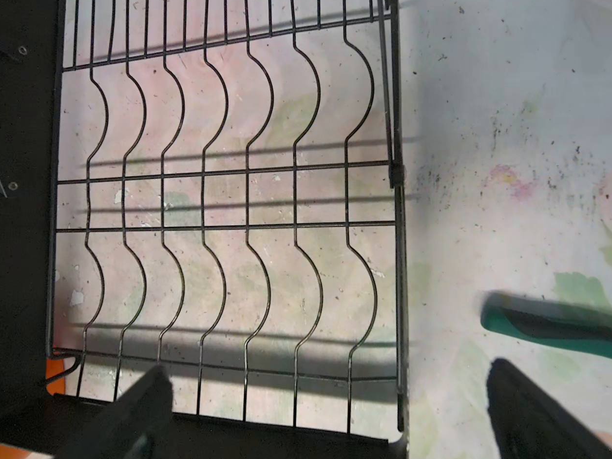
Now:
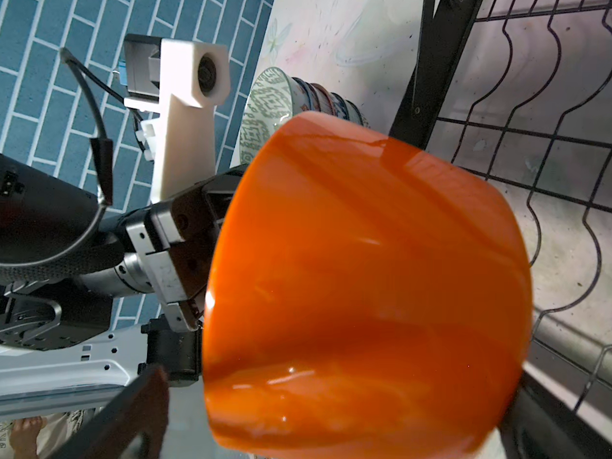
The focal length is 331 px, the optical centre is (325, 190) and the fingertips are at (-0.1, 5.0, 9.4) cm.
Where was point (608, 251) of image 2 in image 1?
[236, 257]
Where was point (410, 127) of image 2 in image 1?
[12, 208]
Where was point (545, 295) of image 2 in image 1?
[210, 314]
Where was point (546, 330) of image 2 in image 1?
[218, 345]
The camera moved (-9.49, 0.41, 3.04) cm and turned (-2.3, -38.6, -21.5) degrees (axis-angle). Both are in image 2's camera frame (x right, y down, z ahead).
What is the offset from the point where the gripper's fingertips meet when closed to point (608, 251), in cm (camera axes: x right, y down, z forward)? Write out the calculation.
In image 1: (236, 257)
Lens distortion: small
Without the rotation = (236, 257) rotated by (2.3, 38.6, 21.5) degrees = (446, 250)
Disparity in x = 446 - 608 = -162 px
Pixels from centre = 446 - 325 = 121 px
Depth = (focal length * move right - pixels from centre * move ahead) / disparity = (331 * (-9.49) - 121 * 3.04) / (-162) = (-3141.19 - 367.84) / (-162) = -3509.03 / (-162) = 21.7 cm
Right of the camera ~ 18.6 cm
Down from the camera ~ 3.7 cm
Offset = (right, down, depth) - fingertips = (18.6, 3.7, 21.7) - (-0.1, 5.0, 9.4) = (18.7, -1.3, 12.3) cm
Between the fingers? no
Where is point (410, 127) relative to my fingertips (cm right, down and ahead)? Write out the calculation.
In image 1: (12, 208)
Lens distortion: small
Without the rotation = (12, 208) rotated by (2.3, 38.6, 21.5) degrees = (306, 142)
Disparity in x = 306 - 410 = -104 px
Pixels from centre = 306 - 325 = -19 px
Depth = (focal length * move right - pixels from centre * move ahead) / disparity = (331 * (-9.49) - (-19) * 3.04) / (-104) = (-3141.19 - (-57.76)) / (-104) = -3083.43 / (-104) = 29.6 cm
Right of the camera ~ 7.6 cm
Down from the camera ~ -5.2 cm
Offset = (right, down, depth) - fingertips = (7.6, -5.2, 29.6) - (-0.1, 5.0, 9.4) = (7.7, -10.2, 20.2) cm
Between the fingers? no
